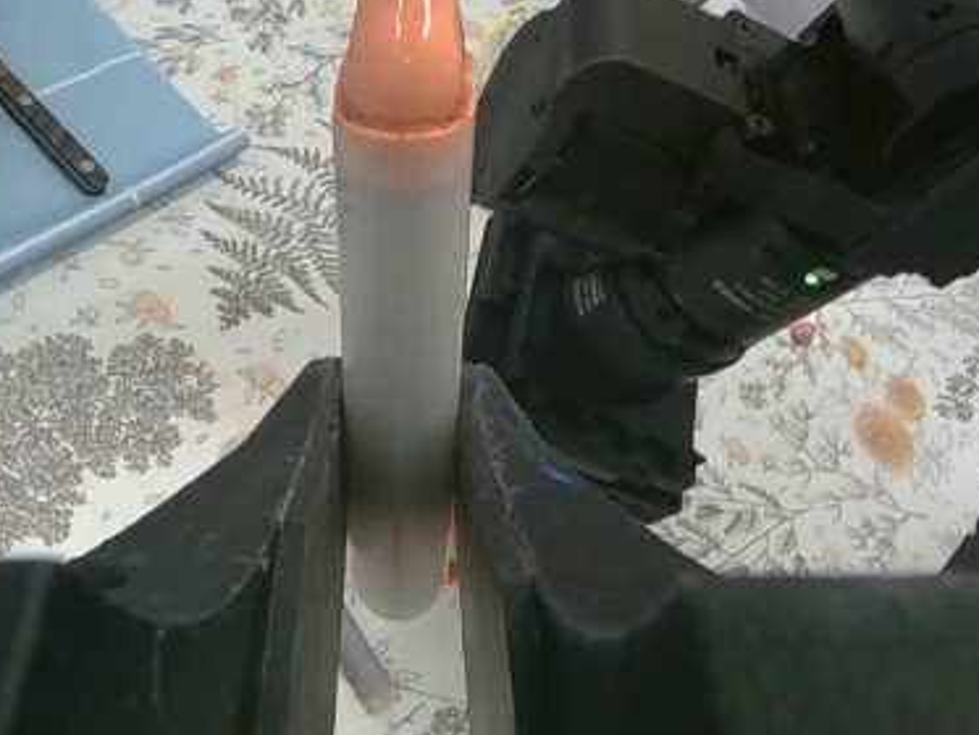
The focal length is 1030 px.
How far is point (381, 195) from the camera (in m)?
0.10
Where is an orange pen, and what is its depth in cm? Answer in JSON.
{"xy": [402, 216], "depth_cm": 10.3}
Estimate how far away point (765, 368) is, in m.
0.57
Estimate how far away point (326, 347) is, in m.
0.47
